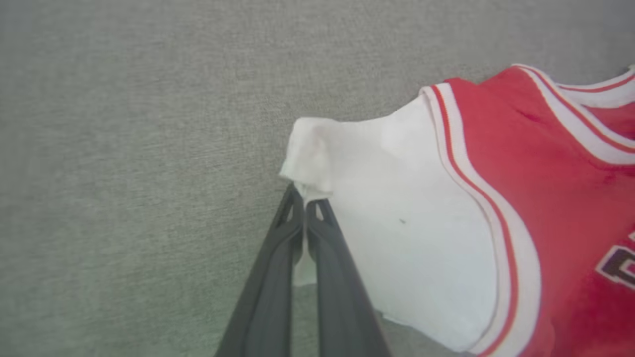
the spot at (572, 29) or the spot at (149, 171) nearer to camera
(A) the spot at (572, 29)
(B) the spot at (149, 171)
B
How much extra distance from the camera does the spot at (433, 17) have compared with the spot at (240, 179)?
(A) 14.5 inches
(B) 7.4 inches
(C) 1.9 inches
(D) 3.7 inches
C
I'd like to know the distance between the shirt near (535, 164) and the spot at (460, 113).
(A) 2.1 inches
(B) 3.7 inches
A
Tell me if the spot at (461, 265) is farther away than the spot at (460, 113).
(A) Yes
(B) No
B
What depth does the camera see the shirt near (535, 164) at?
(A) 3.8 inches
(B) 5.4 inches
B
